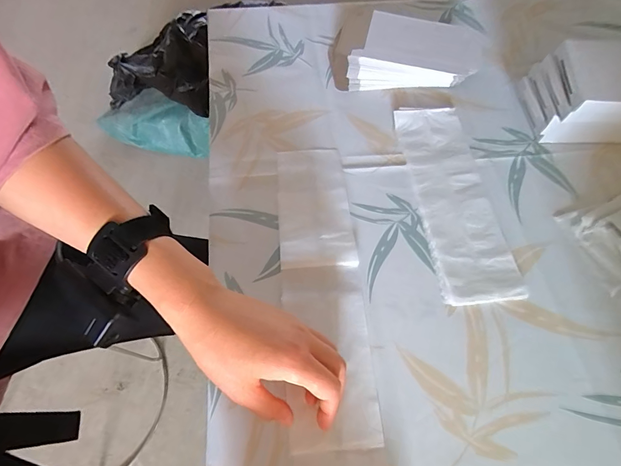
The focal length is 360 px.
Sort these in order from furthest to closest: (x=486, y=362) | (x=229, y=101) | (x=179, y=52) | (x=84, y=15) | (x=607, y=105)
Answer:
1. (x=84, y=15)
2. (x=179, y=52)
3. (x=229, y=101)
4. (x=607, y=105)
5. (x=486, y=362)

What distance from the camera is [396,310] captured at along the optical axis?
35.2 cm

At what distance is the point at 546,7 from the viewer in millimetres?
605

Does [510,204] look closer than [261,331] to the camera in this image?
No

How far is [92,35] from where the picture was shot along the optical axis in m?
1.408

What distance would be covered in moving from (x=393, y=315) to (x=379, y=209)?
12.1 centimetres

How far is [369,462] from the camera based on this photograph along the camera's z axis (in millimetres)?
292

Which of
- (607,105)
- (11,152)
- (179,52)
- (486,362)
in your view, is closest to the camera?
(11,152)

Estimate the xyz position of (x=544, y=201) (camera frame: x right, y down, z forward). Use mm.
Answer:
(274, -37, 422)

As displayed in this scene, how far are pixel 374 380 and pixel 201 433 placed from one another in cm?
56.2

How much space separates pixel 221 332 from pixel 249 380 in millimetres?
40

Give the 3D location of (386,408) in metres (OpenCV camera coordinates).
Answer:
(0.066, 0.151, 0.309)

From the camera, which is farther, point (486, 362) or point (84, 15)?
point (84, 15)

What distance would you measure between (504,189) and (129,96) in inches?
35.81

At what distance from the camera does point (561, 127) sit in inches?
16.61

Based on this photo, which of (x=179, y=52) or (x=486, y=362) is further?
(x=179, y=52)

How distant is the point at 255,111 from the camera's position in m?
0.475

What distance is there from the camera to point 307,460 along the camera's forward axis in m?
0.292

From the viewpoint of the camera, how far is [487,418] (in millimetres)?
311

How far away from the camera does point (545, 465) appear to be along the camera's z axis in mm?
296

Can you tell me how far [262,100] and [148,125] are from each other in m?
0.614

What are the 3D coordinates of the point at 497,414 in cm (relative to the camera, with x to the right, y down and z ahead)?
(16.2, 15.7, 31.3)

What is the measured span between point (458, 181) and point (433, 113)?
0.104 metres
